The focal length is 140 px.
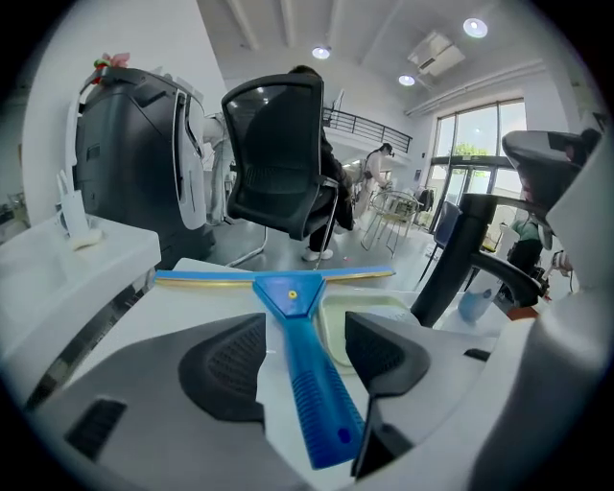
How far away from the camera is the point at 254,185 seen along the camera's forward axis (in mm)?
668

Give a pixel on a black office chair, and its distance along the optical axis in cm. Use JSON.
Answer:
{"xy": [283, 162], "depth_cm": 55.3}

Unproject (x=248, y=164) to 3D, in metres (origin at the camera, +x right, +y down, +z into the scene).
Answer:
(-0.278, -0.385, 0.621)

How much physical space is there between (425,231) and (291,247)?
531.6cm

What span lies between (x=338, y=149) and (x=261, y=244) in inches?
231.49

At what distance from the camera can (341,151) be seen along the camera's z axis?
536.9 cm

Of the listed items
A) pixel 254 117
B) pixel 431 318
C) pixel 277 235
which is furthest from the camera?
pixel 277 235

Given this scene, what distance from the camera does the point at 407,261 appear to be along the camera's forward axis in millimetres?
1750

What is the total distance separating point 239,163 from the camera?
64.0 cm

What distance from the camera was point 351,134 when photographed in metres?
4.846

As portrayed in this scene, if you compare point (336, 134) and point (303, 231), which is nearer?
point (303, 231)

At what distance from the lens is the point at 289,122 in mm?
428

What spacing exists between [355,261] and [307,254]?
562 mm

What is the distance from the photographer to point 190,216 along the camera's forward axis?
2.350ft

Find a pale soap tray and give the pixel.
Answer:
[369, 304]

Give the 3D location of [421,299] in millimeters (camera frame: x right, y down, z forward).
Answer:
(154, 75, 159)

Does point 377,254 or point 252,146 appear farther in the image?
point 377,254

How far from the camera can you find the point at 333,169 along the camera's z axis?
1.972ft

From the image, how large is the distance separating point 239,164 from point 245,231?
937 millimetres
